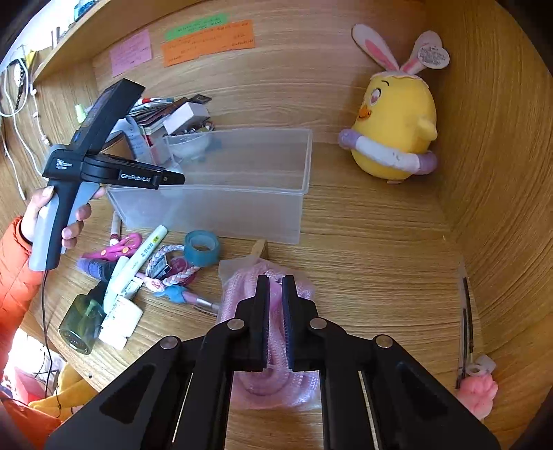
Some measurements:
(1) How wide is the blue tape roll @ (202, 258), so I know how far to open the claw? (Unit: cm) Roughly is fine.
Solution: about 4 cm
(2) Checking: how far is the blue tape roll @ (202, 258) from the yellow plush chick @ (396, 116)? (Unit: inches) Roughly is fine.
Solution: about 11 in
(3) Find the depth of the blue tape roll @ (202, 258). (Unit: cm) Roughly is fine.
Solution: about 20 cm
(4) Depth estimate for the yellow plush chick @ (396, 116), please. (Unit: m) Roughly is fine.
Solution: about 0.21 m
